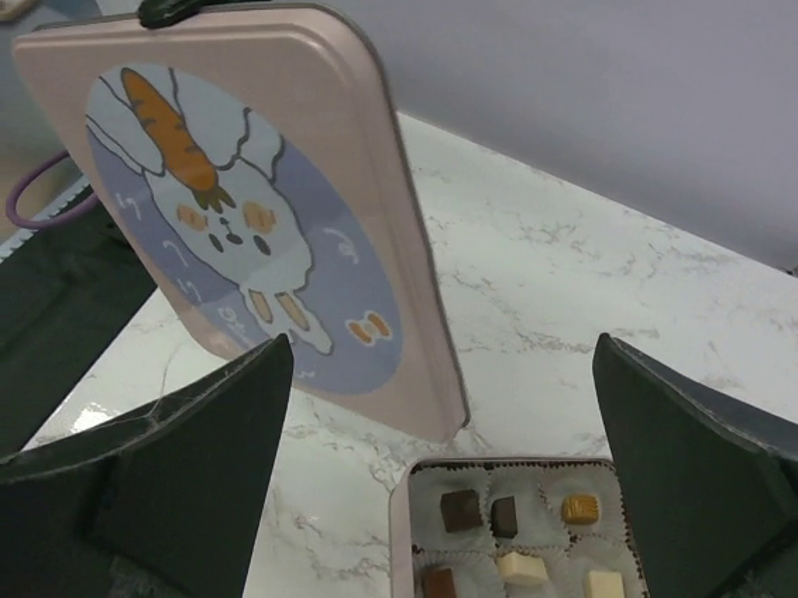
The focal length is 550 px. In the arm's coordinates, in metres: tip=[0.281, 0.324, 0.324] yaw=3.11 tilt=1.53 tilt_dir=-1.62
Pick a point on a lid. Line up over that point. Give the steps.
Lid: at (233, 136)
Where the gripper would land: (313, 573)
Gap right in the image ~ -0.069 m
Gap up in the image ~ 0.069 m
Image right, in the arm's axes = (cos(yaw), sin(yaw)) = (cos(3.11), sin(3.11)) = (-1.000, 0.032)
Image up, in the arm's axes = (-sin(yaw), cos(yaw)) = (-0.032, -1.000)
Move = gap right * image right + gap up * image up = -0.069 * (-1.000, 0.032) + 0.069 * (-0.032, -1.000) = (0.067, -0.071) m
Goal = tip + move = (0.281, 0.324) + (0.067, -0.071) = (0.348, 0.253) m
Length of the move = sqrt(0.067**2 + (-0.071)**2) = 0.098 m
Lined up before moving (within 0.02 m)? 0.098 >= 0.02, so no
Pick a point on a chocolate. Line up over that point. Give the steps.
Chocolate: at (458, 505)
Where the gripper would land: (313, 573)
Gap right in the image ~ 0.099 m
Gap up in the image ~ 0.046 m
Image right, in the arm's axes = (cos(yaw), sin(yaw)) = (cos(3.11), sin(3.11)) = (-1.000, 0.032)
Image up, in the arm's axes = (-sin(yaw), cos(yaw)) = (-0.032, -1.000)
Move = gap right * image right + gap up * image up = 0.099 * (-1.000, 0.032) + 0.046 * (-0.032, -1.000) = (-0.100, -0.043) m
Goal = tip + move = (0.281, 0.324) + (-0.100, -0.043) = (0.181, 0.281) m
Length of the move = sqrt((-0.100)**2 + (-0.043)**2) = 0.109 m
Lined up before moving (within 0.02 m)? 0.109 >= 0.02, so no
